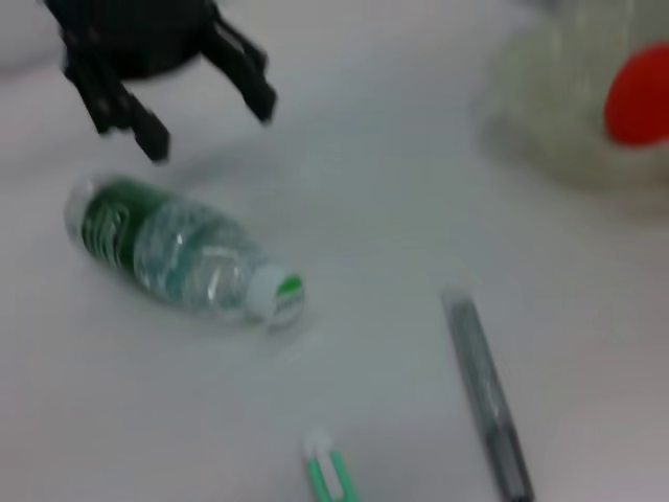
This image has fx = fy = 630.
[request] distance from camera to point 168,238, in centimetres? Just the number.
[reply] 36.3
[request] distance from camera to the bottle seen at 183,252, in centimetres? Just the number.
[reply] 35.8
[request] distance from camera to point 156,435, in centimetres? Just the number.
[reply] 32.4
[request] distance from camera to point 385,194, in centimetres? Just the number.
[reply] 45.7
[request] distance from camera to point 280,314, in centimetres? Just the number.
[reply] 34.5
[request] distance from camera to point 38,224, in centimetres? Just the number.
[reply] 50.4
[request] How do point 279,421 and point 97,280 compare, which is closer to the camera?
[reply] point 279,421
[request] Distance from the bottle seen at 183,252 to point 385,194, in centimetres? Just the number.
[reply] 16.2
